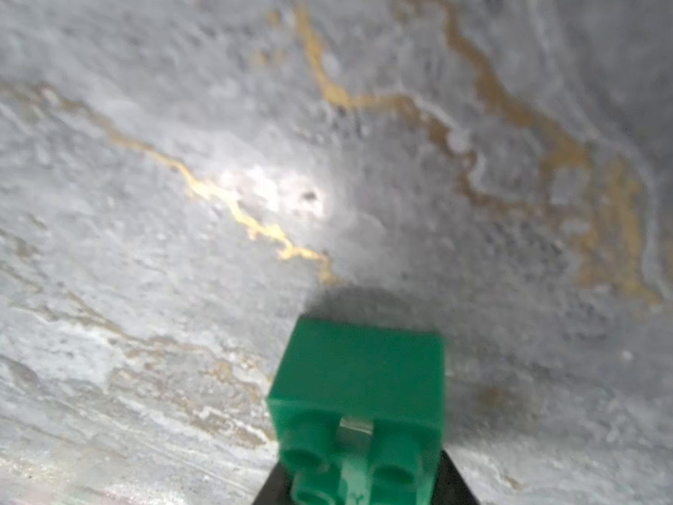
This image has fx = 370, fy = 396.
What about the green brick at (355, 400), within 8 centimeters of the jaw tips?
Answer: yes
